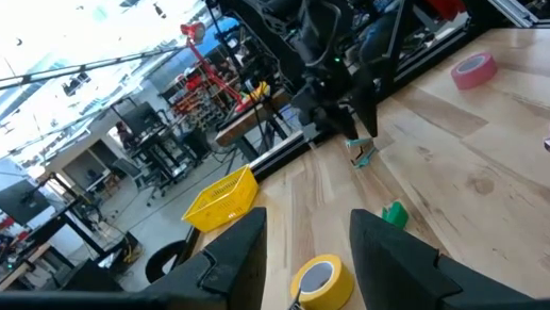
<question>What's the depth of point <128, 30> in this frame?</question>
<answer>4.20 m.</answer>
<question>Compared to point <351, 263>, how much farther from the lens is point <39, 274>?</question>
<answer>2.98 m.</answer>
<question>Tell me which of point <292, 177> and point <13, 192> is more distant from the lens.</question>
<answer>Point <13, 192>.</answer>
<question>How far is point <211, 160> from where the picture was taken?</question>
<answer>4.44 m.</answer>
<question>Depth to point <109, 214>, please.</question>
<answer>4.10 m.</answer>
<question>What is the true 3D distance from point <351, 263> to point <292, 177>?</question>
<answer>0.33 m.</answer>
